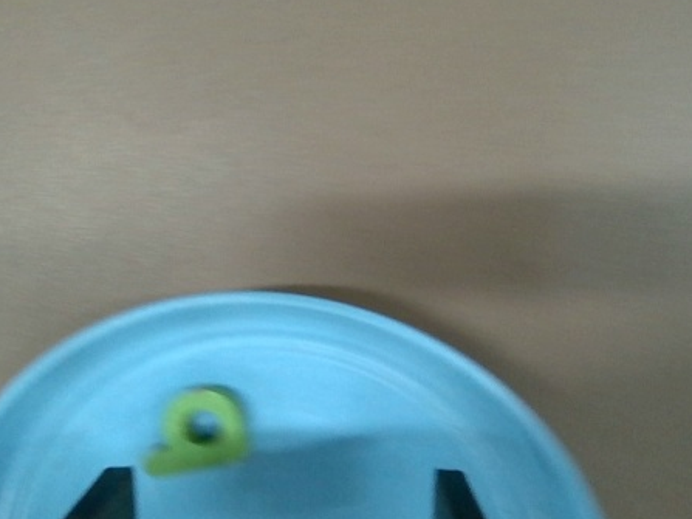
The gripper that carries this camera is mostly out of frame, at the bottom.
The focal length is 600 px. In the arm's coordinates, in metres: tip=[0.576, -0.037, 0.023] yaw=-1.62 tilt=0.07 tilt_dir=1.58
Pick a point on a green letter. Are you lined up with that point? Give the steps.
Green letter: at (200, 431)
Where the gripper would land: (292, 476)
Gap right in the image ≈ -0.028 m
Gap up in the image ≈ 0.015 m
Image right, in the arm's axes = (cos(yaw), sin(yaw)) = (cos(-1.62), sin(-1.62)) = (-0.049, -0.999)
Image up, in the arm's axes = (-sin(yaw), cos(yaw)) = (0.999, -0.049)
Move = gap right * image right + gap up * image up = -0.028 * (-0.049, -0.999) + 0.015 * (0.999, -0.049) = (0.016, 0.027) m
Goal = tip + move = (0.576, -0.037) + (0.016, 0.027) = (0.592, -0.010) m
Length of the move = sqrt(0.016^2 + 0.027^2) = 0.031 m
Lined up (within 0.02 m)? 0.031 >= 0.02, so no
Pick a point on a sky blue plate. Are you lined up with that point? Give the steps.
Sky blue plate: at (503, 434)
Where the gripper would land: (292, 476)
Gap right in the image ≈ 0.061 m
Gap up in the image ≈ 0.019 m
Image right, in the arm's axes = (cos(yaw), sin(yaw)) = (cos(-1.62), sin(-1.62)) = (-0.049, -0.999)
Image up, in the arm's axes = (-sin(yaw), cos(yaw)) = (0.999, -0.049)
Move = gap right * image right + gap up * image up = 0.061 * (-0.049, -0.999) + 0.019 * (0.999, -0.049) = (0.016, -0.062) m
Goal = tip + move = (0.576, -0.037) + (0.016, -0.062) = (0.592, -0.099) m
Length of the move = sqrt(0.016^2 + (-0.062)^2) = 0.064 m
Lined up (within 0.02 m)? 0.064 >= 0.02, so no
